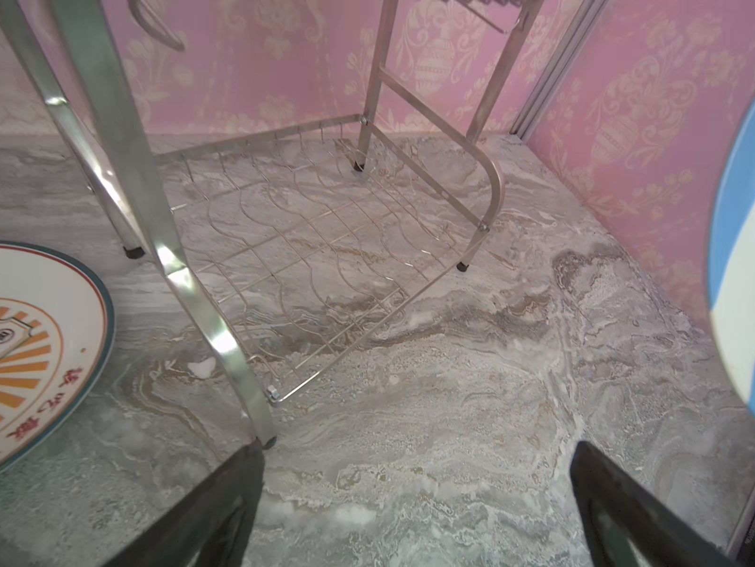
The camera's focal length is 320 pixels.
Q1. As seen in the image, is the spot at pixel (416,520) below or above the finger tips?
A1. below

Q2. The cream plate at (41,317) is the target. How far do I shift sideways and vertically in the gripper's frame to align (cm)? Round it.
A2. 31 to the left, 6 down

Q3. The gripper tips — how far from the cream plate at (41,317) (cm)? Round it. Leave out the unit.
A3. 35

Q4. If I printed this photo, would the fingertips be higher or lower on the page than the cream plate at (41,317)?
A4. lower

